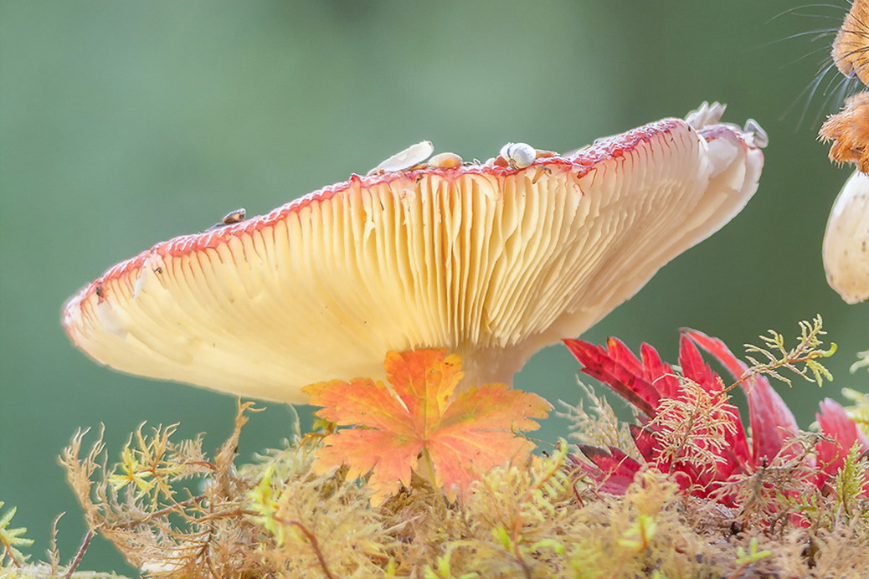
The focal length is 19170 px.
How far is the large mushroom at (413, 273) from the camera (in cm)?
380.3
